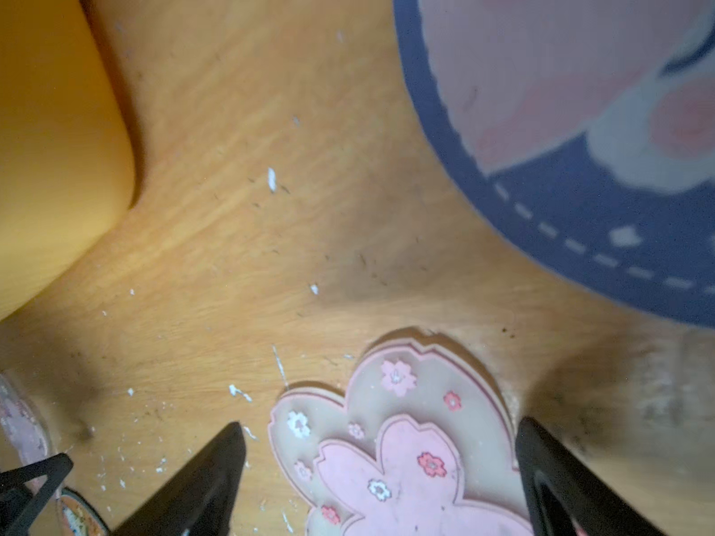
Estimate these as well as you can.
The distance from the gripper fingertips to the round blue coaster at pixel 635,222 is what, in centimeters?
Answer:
~9.2 centimeters.
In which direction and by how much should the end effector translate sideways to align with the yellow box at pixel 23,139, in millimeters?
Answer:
Left: 137 millimeters.
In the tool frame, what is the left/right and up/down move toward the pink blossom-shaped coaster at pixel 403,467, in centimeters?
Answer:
Right: 1.3 centimeters / down: 3.8 centimeters.
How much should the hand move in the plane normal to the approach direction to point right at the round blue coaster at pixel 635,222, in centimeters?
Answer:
Right: 6.6 centimeters / up: 6.4 centimeters.
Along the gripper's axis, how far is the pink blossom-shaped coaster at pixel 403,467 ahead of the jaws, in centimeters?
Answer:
~1.5 centimeters.
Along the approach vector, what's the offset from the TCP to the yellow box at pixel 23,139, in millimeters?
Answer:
~62 millimeters.
